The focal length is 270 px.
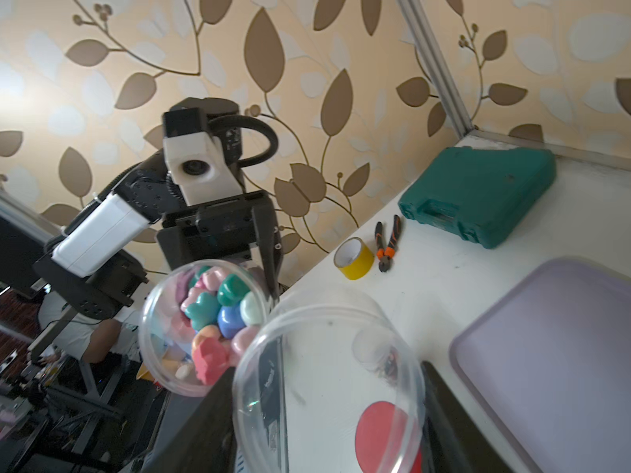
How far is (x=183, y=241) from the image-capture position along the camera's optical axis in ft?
0.795

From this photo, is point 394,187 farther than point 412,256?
Yes

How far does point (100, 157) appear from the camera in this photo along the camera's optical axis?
0.678 metres

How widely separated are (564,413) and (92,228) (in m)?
0.612

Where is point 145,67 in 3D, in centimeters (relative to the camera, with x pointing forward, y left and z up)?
(61.1, 39.2, 36.4)

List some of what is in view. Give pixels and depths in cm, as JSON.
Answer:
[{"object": "green case", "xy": [479, 192], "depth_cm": 48.4}, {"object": "jar", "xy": [204, 328], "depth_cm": 14.0}]

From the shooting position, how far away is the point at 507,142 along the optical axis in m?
0.611

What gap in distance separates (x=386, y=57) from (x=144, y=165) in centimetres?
62.1

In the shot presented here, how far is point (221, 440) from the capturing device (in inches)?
3.16

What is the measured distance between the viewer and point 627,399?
26.1 centimetres

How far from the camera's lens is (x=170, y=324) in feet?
0.457

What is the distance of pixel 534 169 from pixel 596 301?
21.2cm

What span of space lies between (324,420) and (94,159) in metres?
0.843

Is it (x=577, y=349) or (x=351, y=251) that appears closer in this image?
(x=577, y=349)

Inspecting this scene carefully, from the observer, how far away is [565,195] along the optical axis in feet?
1.410

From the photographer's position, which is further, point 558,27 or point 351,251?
point 351,251

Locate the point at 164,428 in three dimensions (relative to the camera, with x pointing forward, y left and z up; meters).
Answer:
(0.813, 0.453, -0.537)

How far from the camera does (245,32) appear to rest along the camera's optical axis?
0.604 meters
